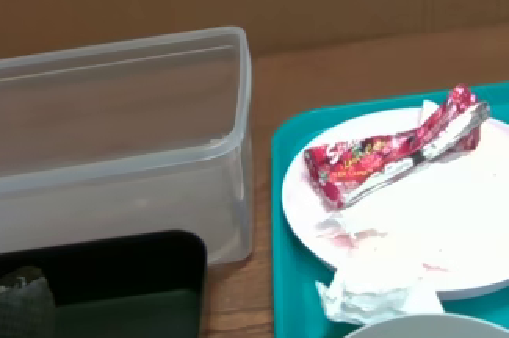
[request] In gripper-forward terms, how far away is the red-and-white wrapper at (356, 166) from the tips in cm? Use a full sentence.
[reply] In the pointing direction, the distance still to close between the jaws and the red-and-white wrapper at (356, 166) is 22.9 cm.
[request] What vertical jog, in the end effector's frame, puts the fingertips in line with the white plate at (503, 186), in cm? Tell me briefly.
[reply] Shift 12.4 cm down.
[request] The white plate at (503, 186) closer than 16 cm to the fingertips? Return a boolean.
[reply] False
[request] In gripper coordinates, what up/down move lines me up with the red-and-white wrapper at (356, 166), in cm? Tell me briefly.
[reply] It's 11.3 cm down.
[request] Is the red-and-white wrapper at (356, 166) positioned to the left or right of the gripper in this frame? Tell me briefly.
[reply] The red-and-white wrapper at (356, 166) lies to the gripper's right.
